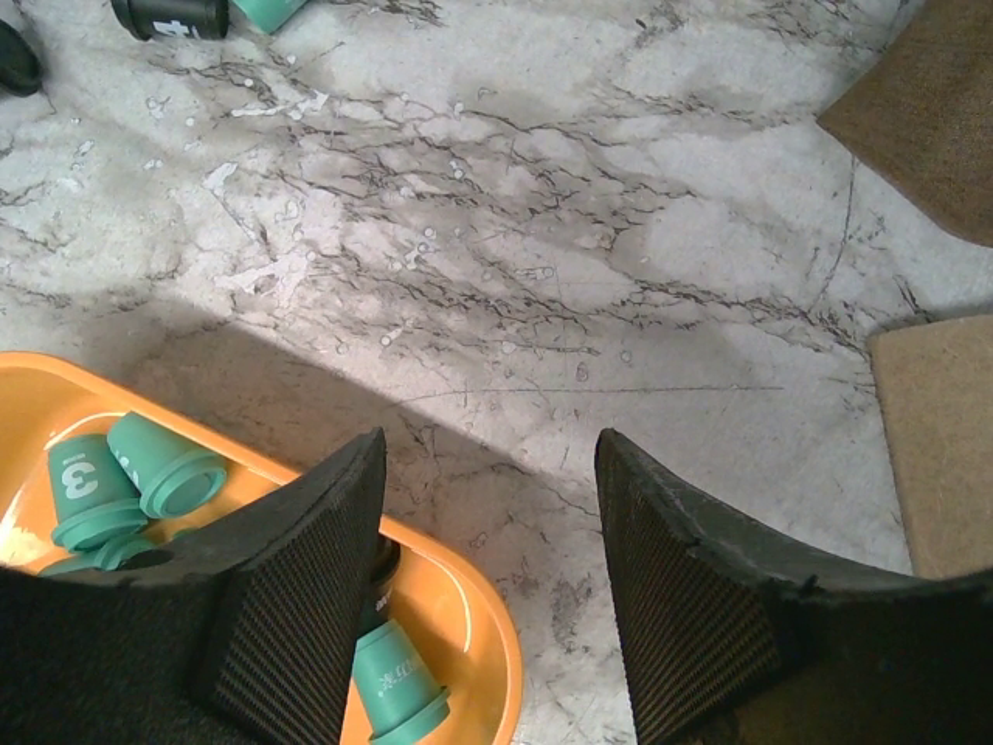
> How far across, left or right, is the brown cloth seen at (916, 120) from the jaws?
Right 16.8 cm.
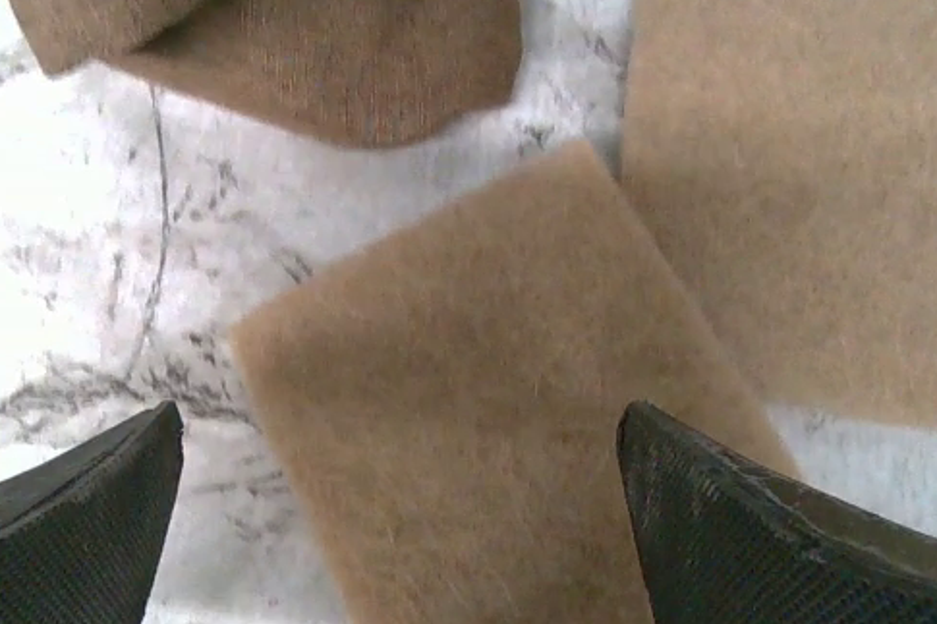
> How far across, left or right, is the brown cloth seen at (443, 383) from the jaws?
Right 1.3 cm.
